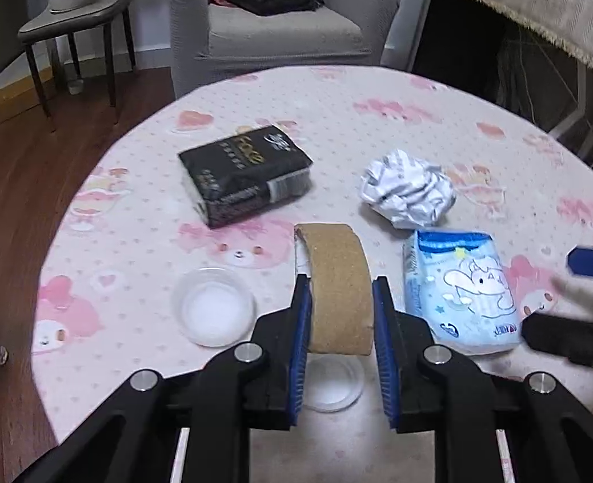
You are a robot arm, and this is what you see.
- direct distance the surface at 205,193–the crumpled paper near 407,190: 11.3 centimeters
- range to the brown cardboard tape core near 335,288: 11.6 centimeters
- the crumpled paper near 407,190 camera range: 19.0 centimeters
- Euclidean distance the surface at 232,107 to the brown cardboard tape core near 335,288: 22.4 centimeters
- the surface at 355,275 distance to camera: 11.9 centimeters
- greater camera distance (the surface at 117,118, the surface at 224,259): the surface at 117,118
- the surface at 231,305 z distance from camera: 17.2 centimeters
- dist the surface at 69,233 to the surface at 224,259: 10.5 centimeters
